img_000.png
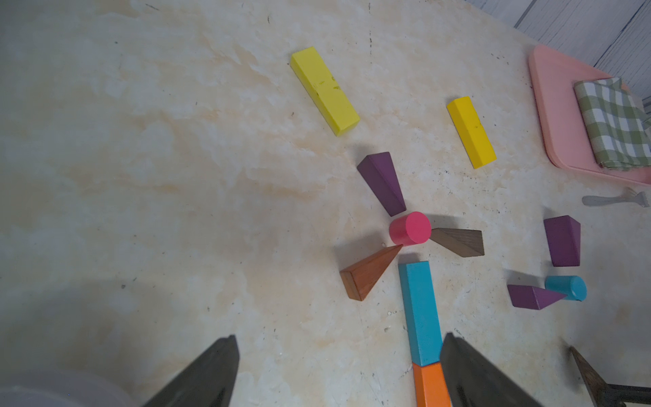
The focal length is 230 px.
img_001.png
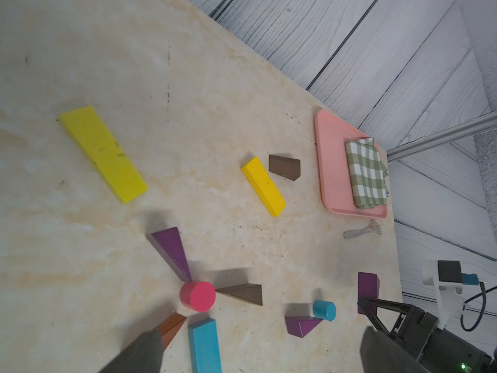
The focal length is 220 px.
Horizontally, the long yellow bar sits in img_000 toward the right.
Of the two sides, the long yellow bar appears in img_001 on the left.
